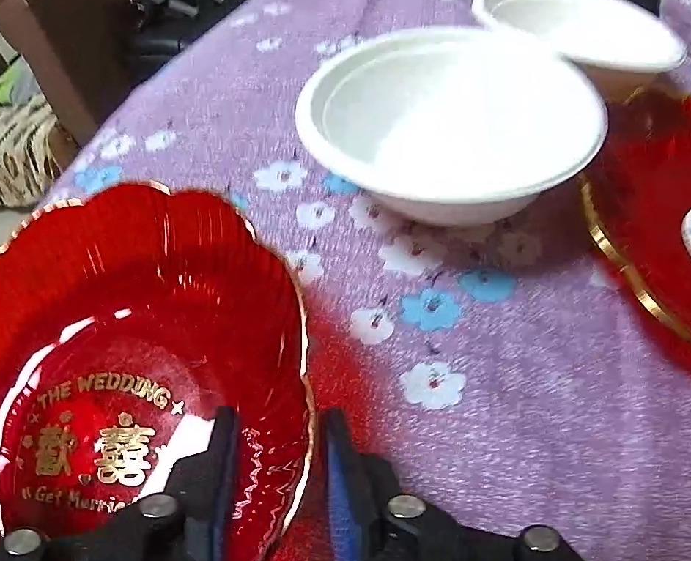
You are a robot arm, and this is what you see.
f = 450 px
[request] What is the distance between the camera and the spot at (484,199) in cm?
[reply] Approx. 14.4 cm
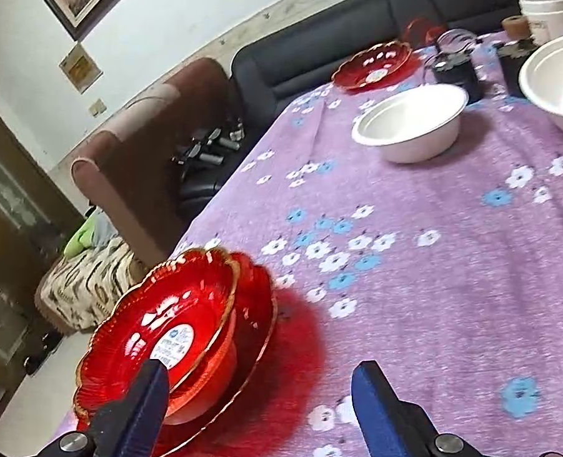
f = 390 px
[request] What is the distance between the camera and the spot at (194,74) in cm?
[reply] Approx. 175.8 cm
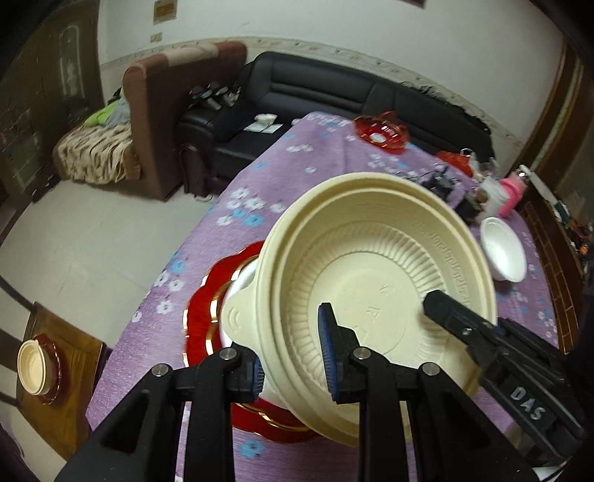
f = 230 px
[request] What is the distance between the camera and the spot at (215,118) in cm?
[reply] Approx. 102.6 cm
